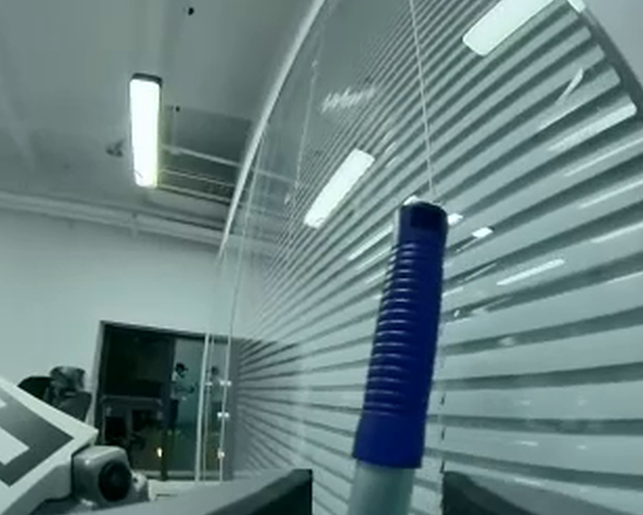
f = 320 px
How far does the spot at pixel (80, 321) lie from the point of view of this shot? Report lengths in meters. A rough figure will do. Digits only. 3.20
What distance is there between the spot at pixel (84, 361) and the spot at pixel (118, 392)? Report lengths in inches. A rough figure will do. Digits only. 21
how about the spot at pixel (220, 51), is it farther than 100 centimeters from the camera yep
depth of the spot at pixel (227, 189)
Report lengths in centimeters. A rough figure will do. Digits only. 361
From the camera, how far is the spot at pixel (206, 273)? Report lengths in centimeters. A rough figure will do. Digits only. 398
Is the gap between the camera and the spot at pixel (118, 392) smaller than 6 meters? yep
